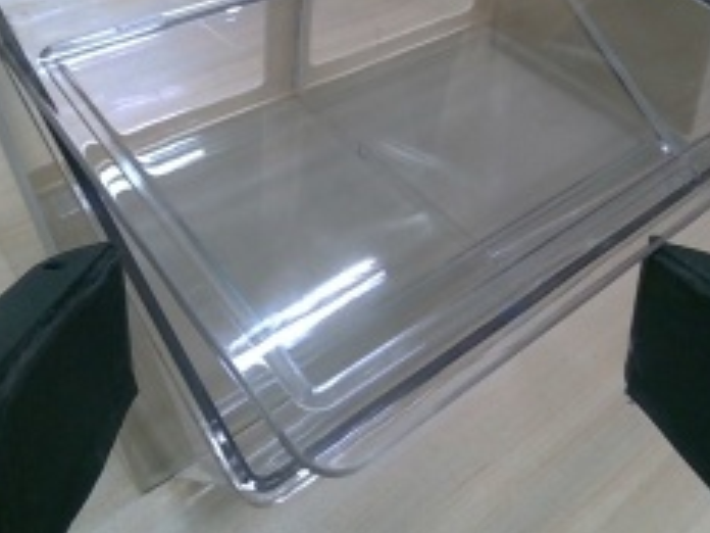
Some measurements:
Prompt: I need to know if point 647,102 is closer than 0.13 metres to the camera. Return a boolean.
Response: False

Prompt: What's the length of the vector from point 537,464 to point 332,249 in m? Answer in a sentence.
Response: The distance from point 537,464 to point 332,249 is 0.091 metres.

Prompt: Which is farther away in this picture, point 491,372 or point 10,347? Answer in a sentence.
Response: Of point 491,372 and point 10,347, the one with the larger depth is point 491,372.

Prompt: the depth at point 93,258 in m? Answer in a sentence.
Response: Point 93,258 has a depth from the camera of 0.089 metres.

Prompt: Estimate the true distance between point 10,347 and point 93,258. Measure in m. Answer in a sentence.
Response: The distance of point 10,347 from point 93,258 is about 0.023 metres.

Prompt: Depth to point 537,464, please. Measure in m. Answer in a sentence.
Response: The depth at point 537,464 is 0.191 metres.

Prompt: Depth-wise, point 332,249 or point 96,433: which comes first? Answer in a sentence.
Response: Checking point 332,249 against point 96,433, the one with less depth is point 96,433.

